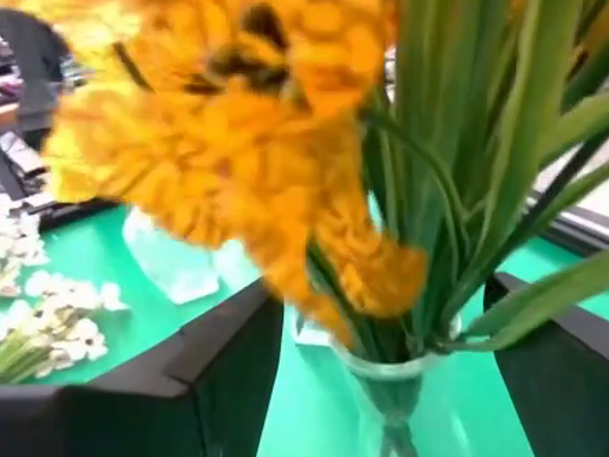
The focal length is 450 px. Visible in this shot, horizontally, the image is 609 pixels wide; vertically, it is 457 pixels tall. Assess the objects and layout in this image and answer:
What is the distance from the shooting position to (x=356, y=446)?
277mm

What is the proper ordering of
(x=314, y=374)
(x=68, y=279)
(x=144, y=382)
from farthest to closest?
(x=68, y=279), (x=314, y=374), (x=144, y=382)

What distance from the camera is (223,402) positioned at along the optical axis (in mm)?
67

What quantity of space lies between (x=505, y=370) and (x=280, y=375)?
0.265m

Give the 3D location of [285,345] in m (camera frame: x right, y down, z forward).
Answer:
(-0.014, 0.094, 0.364)

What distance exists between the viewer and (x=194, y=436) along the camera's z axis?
5.8 cm

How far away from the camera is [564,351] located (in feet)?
0.231

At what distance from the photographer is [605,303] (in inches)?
12.88

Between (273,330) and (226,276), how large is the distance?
37.4cm

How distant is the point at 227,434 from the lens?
6.9cm

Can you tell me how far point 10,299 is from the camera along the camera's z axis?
1.688 ft

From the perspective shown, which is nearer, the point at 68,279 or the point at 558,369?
the point at 558,369

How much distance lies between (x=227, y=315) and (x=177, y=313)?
0.369 meters

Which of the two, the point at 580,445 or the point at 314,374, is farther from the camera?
the point at 314,374

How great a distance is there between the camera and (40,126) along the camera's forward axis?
57.9 cm

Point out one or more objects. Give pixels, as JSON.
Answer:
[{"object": "yellow flowers", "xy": [242, 126]}]

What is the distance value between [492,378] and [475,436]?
0.151ft

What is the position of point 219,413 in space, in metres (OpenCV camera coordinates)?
(-0.012, 0.027, 0.066)
